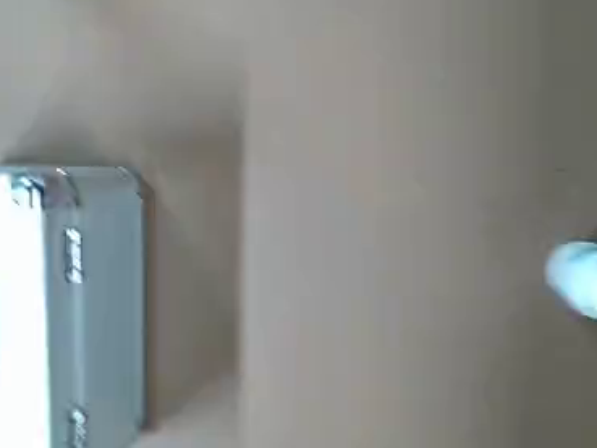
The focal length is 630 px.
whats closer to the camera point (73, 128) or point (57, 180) point (57, 180)
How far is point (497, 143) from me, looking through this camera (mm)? 485
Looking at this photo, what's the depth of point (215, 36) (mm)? 520
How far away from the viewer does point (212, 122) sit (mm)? 527
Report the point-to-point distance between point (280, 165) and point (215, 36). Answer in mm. 120
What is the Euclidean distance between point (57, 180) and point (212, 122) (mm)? 155
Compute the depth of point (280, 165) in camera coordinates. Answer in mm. 519
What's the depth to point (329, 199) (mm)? 514
